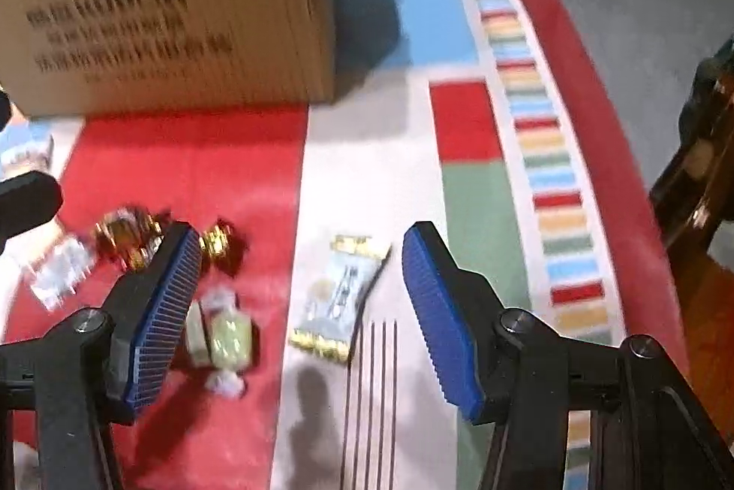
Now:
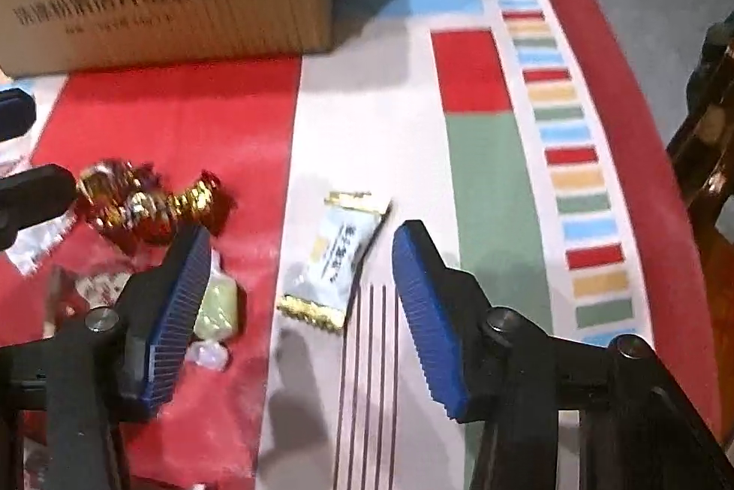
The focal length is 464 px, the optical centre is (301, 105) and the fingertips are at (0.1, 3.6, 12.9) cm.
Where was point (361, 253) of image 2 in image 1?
[363, 294]
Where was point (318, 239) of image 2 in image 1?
[324, 281]
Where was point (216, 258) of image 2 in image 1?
[231, 297]
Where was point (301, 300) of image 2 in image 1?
[310, 334]
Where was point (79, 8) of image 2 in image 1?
[99, 60]
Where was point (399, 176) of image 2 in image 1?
[398, 221]
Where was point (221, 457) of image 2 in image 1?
[238, 474]
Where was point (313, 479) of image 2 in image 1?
out of view
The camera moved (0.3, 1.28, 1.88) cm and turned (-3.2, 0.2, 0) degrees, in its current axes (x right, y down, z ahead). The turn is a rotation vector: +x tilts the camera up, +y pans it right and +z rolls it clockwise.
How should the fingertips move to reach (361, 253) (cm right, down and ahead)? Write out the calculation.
In image 1: (363, 294)
Lens distortion: too large to triangulate
Estimated depth ~ 17.0 cm
Right of the camera ~ 2.3 cm
Down from the camera ~ 5.6 cm
Offset = (right, down, depth) - fingertips = (2.3, 5.6, 17.0) - (0.1, 3.6, 12.9) = (2.2, 2.0, 4.1) cm
Between the fingers? no
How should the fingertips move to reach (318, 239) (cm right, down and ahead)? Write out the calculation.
In image 1: (324, 281)
Lens distortion: too large to triangulate
Estimated depth ~ 17.4 cm
Right of the camera ~ 0.7 cm
Down from the camera ~ 5.2 cm
Offset = (right, down, depth) - fingertips = (0.7, 5.2, 17.4) - (0.1, 3.6, 12.9) = (0.6, 1.6, 4.5) cm
Between the fingers? no
